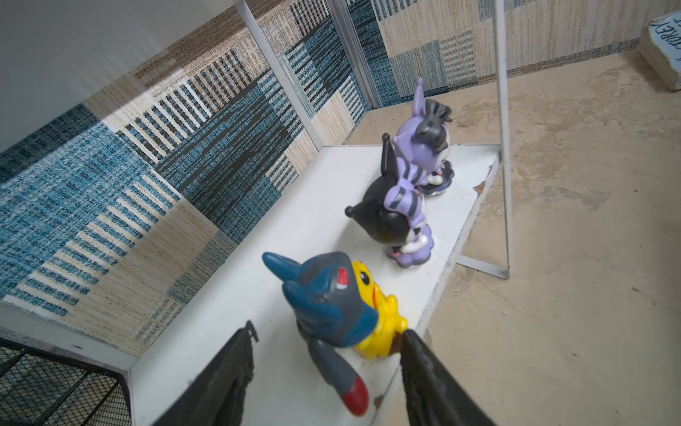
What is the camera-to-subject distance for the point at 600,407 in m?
0.178

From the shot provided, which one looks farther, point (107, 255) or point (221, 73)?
point (221, 73)

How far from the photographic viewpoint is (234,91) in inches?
18.15

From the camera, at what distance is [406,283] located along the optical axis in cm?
13.9

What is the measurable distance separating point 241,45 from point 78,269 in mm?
430

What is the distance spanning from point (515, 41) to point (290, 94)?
528 millimetres

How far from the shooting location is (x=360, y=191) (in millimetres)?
214

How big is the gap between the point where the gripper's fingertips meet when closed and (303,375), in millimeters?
55

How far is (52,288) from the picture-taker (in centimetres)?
30.9

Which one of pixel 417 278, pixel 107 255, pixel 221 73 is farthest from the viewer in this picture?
pixel 221 73

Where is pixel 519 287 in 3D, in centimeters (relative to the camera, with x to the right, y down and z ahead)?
(20.2, 8.0, 25.0)

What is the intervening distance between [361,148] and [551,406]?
0.856 ft

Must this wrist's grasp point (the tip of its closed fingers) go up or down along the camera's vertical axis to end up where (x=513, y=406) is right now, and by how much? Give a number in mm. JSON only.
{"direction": "down", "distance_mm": 106}

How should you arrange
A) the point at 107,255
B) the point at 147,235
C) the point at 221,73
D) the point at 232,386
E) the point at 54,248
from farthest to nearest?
the point at 221,73
the point at 147,235
the point at 107,255
the point at 54,248
the point at 232,386

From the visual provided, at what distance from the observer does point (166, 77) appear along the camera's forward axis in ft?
1.245

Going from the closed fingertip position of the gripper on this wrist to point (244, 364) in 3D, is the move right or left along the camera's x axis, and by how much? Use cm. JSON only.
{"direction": "left", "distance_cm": 2.9}

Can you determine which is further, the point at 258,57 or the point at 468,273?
the point at 258,57

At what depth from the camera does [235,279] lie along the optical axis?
21.9 centimetres

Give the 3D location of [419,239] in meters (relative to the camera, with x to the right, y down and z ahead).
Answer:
(0.050, 0.017, 0.130)

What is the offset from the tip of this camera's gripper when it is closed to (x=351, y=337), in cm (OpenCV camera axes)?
(1.0, -0.4, -0.2)

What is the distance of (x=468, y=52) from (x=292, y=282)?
0.671m

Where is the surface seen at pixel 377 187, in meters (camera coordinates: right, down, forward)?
(0.027, -0.009, 0.125)

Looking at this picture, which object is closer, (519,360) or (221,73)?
(519,360)

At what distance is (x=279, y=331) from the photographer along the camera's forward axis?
16.0 centimetres

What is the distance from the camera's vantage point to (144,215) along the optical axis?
37.3cm

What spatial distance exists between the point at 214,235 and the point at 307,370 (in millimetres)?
377

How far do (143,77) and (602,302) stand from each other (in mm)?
600
